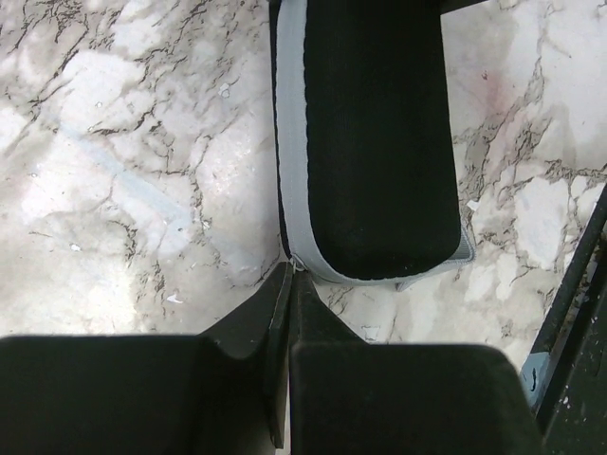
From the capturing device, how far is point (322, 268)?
0.450ft

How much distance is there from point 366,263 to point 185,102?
0.115 metres

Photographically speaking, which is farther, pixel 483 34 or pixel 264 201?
pixel 483 34

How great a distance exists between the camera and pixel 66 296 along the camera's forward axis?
153mm

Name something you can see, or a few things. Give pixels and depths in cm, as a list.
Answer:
- table (114, 171): 16.4 cm
- black case (370, 142): 13.7 cm

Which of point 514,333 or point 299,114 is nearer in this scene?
point 299,114

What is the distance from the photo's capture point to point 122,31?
0.173m

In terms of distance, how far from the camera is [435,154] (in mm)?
152

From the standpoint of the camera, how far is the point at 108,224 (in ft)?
0.527

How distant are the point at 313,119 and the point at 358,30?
3.9cm

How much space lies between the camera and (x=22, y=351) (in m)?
0.033

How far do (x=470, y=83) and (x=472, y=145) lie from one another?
0.128 ft

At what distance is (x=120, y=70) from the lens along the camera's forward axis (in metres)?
0.171

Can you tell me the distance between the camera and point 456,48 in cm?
22.1

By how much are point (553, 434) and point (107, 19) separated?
12.42 inches

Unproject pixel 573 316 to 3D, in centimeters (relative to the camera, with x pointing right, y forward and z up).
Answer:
(16.1, 22.1, -5.1)

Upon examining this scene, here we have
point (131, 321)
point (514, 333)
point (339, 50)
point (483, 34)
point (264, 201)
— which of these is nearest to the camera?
point (339, 50)

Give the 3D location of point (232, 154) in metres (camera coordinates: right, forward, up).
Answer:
(-0.035, 0.178, 0.037)
